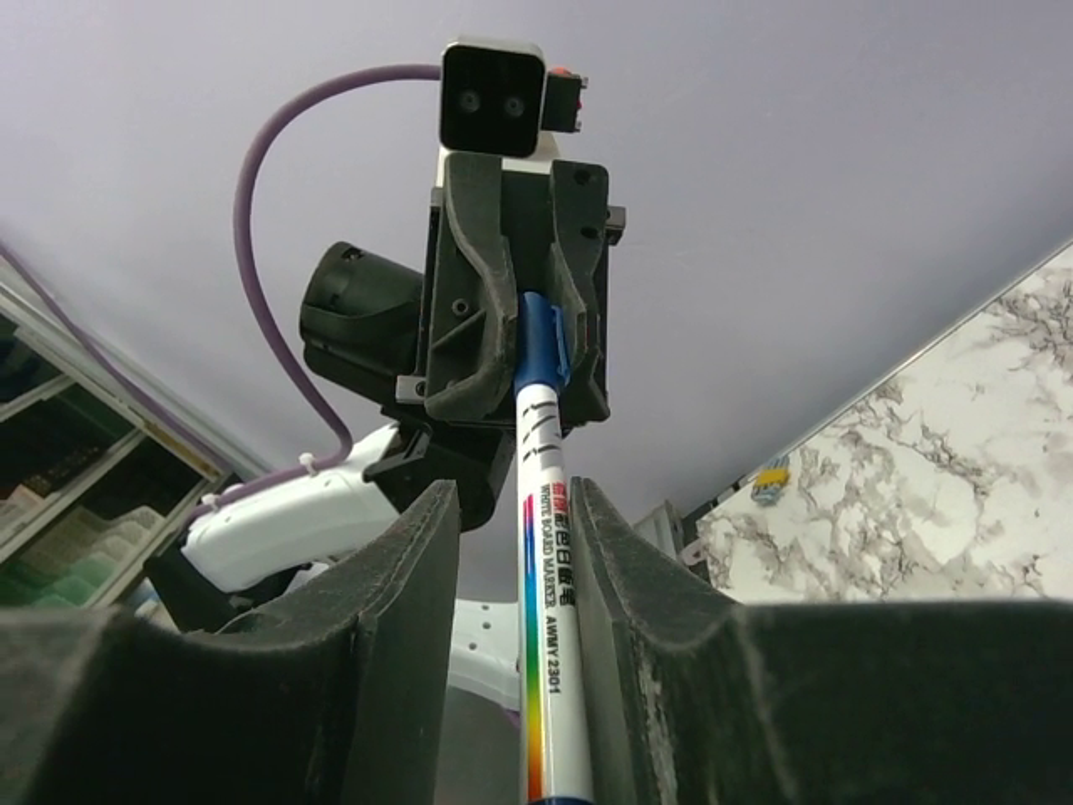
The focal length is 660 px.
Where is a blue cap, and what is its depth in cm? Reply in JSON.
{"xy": [542, 339], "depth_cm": 16.9}
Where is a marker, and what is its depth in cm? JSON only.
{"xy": [557, 767], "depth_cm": 9.2}
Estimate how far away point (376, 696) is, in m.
0.07
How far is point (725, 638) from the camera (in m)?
0.04
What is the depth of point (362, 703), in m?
0.07
